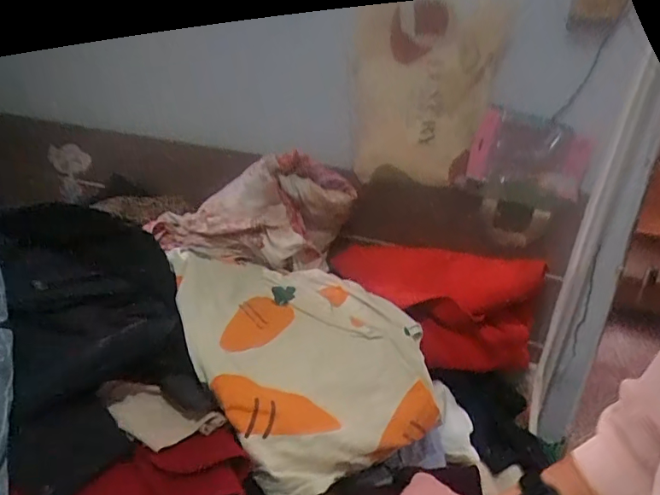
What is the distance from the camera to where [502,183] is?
109.6 centimetres

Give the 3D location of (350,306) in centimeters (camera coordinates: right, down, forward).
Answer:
(3.8, 10.9, 93.0)

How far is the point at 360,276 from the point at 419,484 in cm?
49.4

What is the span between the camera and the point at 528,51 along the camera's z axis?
3.456ft

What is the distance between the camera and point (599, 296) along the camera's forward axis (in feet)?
3.93

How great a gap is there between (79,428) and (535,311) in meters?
0.89

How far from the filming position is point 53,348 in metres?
0.66

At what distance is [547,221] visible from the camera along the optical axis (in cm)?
106.8

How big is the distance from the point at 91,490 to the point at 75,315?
0.24m

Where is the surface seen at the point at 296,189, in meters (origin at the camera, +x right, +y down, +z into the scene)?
(-0.075, -0.132, 1.148)

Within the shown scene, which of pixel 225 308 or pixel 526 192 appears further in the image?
pixel 526 192

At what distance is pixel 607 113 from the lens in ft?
3.45

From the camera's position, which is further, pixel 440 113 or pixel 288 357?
pixel 440 113

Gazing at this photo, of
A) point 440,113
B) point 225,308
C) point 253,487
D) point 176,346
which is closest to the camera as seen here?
point 253,487

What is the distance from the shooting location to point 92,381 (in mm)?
673

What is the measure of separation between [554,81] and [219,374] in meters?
0.89

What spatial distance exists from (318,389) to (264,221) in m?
0.45

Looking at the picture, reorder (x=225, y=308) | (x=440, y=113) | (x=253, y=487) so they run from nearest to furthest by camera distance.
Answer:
(x=253, y=487) < (x=225, y=308) < (x=440, y=113)

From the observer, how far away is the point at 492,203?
108.7cm

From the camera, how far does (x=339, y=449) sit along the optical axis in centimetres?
73.0

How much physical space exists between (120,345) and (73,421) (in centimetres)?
11.9

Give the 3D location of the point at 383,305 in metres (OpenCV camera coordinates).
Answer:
(0.102, 0.111, 0.960)
